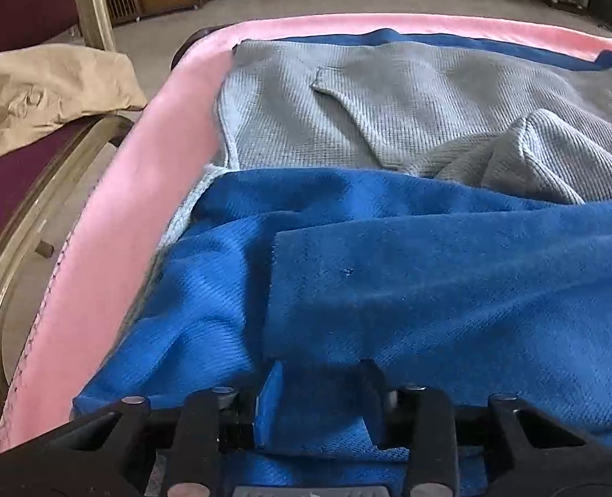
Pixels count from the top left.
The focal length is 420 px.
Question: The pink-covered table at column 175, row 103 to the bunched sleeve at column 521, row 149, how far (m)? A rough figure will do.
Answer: 0.29 m

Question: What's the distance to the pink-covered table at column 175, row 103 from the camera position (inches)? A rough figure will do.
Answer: 14 in

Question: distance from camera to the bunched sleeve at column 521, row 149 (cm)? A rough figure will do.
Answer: 19 cm

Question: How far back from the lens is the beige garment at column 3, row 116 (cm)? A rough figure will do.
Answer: 26 cm

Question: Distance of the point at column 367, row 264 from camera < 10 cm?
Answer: no

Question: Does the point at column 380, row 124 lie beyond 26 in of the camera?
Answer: no

